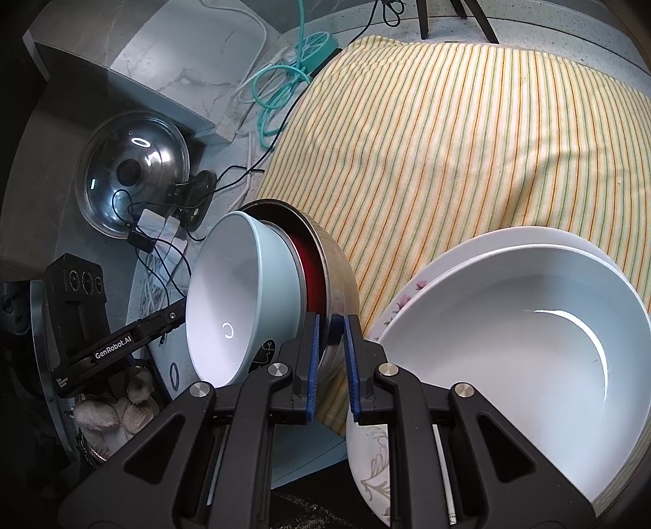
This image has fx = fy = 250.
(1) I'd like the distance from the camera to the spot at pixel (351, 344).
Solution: approx. 9.5 cm
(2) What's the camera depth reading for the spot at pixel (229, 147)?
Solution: approx. 45.3 cm
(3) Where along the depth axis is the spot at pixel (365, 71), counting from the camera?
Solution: approx. 24.0 cm
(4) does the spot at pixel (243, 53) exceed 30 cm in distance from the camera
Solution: yes
